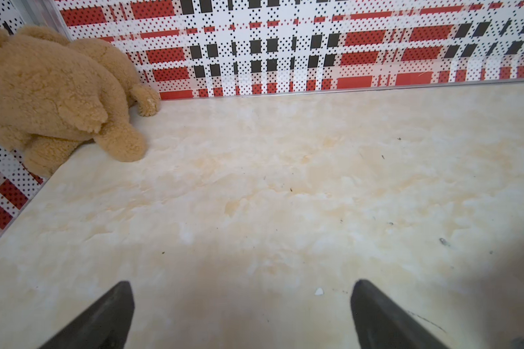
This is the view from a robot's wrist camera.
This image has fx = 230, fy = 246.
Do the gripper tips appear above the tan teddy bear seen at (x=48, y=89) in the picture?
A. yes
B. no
B
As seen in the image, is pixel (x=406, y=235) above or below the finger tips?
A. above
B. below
A
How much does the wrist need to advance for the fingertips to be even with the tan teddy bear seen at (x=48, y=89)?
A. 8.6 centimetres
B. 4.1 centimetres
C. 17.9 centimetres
C
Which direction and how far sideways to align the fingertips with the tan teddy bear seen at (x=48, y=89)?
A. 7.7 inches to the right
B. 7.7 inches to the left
B
